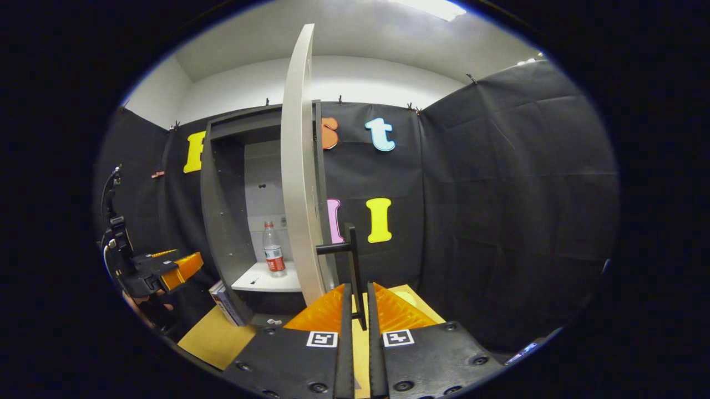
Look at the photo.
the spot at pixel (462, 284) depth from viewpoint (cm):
72.2
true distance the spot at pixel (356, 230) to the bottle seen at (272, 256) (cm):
56.6
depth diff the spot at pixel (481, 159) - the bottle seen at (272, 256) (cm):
14.8
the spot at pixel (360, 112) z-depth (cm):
93.3
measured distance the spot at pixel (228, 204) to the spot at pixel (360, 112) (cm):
88.8
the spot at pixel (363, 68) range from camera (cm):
103.9
